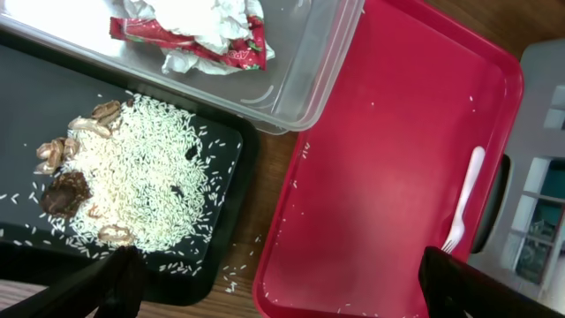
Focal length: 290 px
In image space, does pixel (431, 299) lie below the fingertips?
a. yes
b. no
a.
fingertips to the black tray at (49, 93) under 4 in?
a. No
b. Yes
a.
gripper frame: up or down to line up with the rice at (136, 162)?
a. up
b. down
b.
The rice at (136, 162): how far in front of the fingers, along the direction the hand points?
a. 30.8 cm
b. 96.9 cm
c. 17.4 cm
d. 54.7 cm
c.
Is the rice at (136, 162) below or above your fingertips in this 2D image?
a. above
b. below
a.
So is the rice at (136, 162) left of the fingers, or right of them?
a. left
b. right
a.
